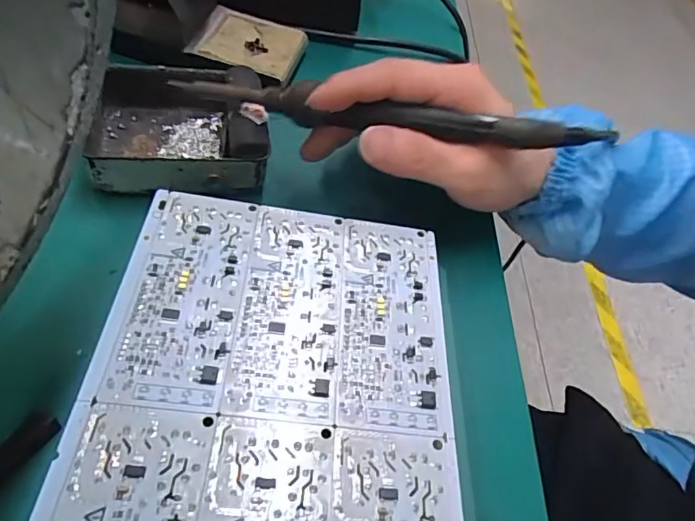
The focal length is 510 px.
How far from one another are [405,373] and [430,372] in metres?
0.011

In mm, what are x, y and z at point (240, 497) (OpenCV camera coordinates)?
(-35, 77, 166)

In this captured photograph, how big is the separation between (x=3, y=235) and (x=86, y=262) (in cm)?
5.4

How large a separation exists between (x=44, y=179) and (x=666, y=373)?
4.340 feet

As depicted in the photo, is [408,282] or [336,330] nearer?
[336,330]

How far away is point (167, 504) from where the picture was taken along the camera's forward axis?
0.525ft

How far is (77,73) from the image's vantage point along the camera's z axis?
0.557ft

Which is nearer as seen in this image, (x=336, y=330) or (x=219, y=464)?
(x=219, y=464)

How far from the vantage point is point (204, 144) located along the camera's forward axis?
29.3 cm

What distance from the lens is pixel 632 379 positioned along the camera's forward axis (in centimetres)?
114.9

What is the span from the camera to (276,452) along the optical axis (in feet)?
0.579

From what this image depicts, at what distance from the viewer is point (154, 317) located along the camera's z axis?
0.199m

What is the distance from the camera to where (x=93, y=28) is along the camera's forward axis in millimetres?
159

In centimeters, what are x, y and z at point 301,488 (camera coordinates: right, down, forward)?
(-1.6, 7.7, 17.1)

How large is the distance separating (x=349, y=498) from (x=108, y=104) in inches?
10.08

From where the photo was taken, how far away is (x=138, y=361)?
0.187m

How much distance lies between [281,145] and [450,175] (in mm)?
97

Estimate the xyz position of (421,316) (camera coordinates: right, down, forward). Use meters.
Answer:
(0.033, 0.025, 0.224)

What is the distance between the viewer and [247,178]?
0.270 m

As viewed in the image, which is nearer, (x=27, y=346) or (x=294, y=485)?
(x=294, y=485)

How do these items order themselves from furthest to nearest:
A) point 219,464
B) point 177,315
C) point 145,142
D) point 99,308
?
1. point 145,142
2. point 99,308
3. point 177,315
4. point 219,464

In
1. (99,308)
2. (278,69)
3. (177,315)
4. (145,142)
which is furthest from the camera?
(278,69)

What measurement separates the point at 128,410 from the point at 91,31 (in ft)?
0.412
